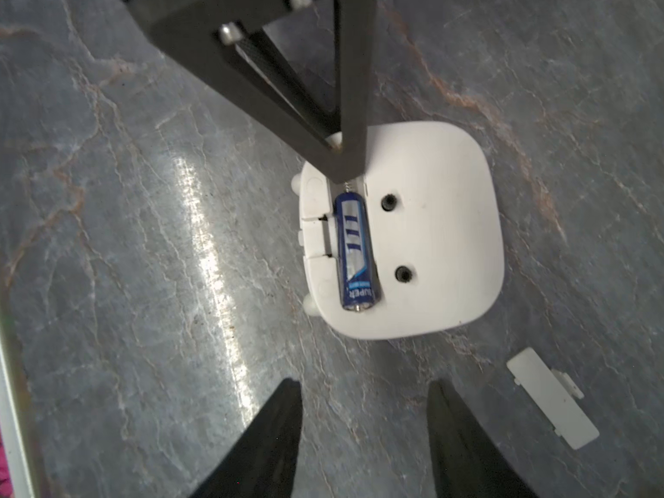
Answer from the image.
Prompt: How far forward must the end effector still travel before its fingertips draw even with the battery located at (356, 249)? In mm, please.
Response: 43 mm

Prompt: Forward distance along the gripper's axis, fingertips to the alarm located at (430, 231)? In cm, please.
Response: 5.1 cm

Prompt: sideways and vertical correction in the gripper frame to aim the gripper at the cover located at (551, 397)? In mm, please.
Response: right by 105 mm, down by 62 mm

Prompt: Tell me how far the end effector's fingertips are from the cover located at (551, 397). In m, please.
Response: 0.130 m

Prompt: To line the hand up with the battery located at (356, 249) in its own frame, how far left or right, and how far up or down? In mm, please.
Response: left by 3 mm, up by 28 mm

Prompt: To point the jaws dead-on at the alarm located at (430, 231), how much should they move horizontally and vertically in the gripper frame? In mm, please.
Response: right by 29 mm, up by 32 mm

